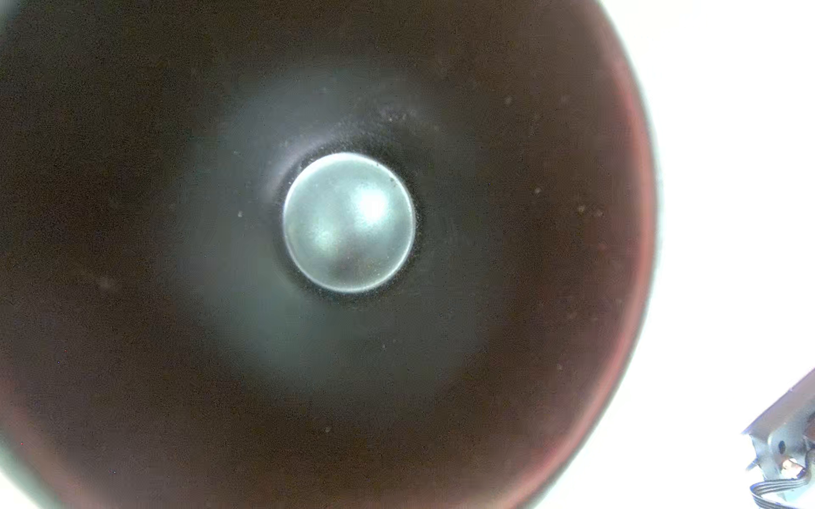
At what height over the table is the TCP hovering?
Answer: The tips are 5.1 centimetres up.
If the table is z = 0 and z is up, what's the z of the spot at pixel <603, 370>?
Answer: It's 9.8 centimetres up.
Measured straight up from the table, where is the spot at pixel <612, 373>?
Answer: Its height is 9.9 centimetres.
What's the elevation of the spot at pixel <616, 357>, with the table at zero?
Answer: Its height is 9.8 centimetres.
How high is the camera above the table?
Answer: The camera is at 14.1 centimetres.
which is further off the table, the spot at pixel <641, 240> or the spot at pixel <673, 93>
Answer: It's the spot at pixel <641, 240>.
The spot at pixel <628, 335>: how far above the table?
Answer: Its height is 9.8 centimetres.
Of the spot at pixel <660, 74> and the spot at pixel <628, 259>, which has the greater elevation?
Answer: It's the spot at pixel <628, 259>.
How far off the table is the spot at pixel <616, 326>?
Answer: Its height is 9.6 centimetres.
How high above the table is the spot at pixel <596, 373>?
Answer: It's 9.7 centimetres up.
